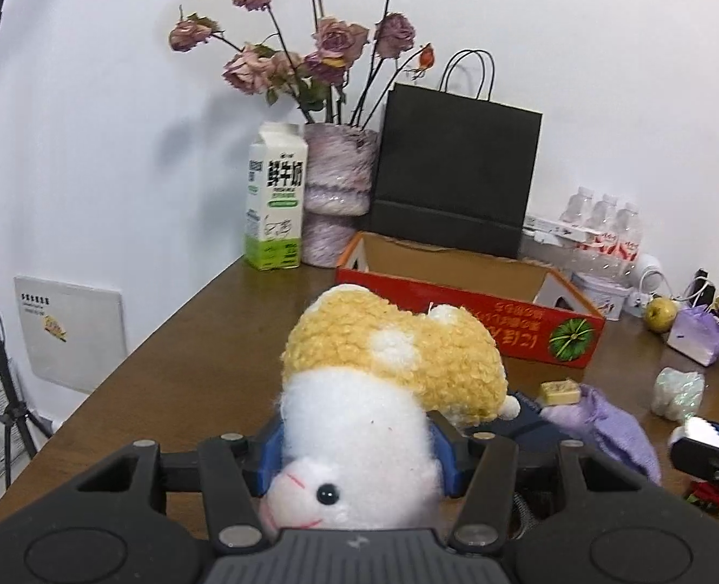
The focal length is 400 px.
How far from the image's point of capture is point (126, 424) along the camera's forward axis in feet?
0.835

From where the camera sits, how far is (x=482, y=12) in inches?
24.22

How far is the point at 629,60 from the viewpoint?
60.7cm

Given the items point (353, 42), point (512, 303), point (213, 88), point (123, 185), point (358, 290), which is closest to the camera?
point (358, 290)

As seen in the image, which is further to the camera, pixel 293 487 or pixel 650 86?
pixel 650 86

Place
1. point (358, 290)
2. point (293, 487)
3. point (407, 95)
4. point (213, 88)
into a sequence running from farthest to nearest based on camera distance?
1. point (213, 88)
2. point (407, 95)
3. point (358, 290)
4. point (293, 487)

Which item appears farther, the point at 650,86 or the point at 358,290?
the point at 650,86

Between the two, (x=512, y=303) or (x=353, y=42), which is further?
(x=353, y=42)

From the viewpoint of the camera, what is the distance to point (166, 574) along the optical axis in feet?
0.141

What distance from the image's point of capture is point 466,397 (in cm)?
15.0

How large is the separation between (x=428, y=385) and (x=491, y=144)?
0.566 metres

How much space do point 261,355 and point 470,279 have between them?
15.61 inches

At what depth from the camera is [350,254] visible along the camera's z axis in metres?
0.526

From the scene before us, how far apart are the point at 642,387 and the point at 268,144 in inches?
24.40

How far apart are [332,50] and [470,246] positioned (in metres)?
0.376

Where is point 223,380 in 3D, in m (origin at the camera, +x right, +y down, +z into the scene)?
(-0.119, 0.076, 0.331)

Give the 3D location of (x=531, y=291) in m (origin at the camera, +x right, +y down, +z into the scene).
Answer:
(0.291, -0.004, 0.642)

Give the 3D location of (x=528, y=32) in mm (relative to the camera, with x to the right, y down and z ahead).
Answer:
(326, -514, 620)

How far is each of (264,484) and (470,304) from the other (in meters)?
0.367

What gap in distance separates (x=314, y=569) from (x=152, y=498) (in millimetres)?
41

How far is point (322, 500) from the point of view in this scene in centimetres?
9.6

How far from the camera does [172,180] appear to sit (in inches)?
29.78

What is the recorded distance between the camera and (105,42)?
25.61 inches
